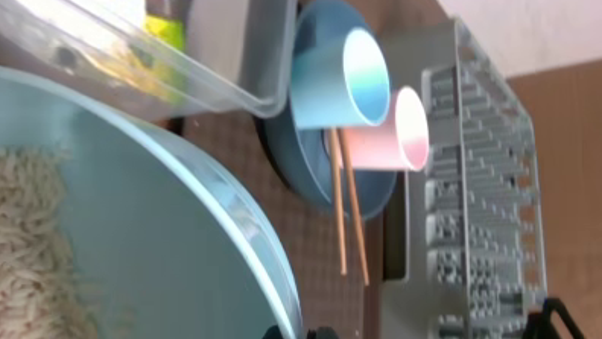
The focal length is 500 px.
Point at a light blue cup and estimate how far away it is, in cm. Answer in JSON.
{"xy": [341, 76], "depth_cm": 36.4}
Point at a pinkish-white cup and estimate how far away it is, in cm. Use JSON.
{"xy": [388, 145], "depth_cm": 44.1}
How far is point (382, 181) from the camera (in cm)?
50.0
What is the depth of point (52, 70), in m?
0.26
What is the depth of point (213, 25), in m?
0.33
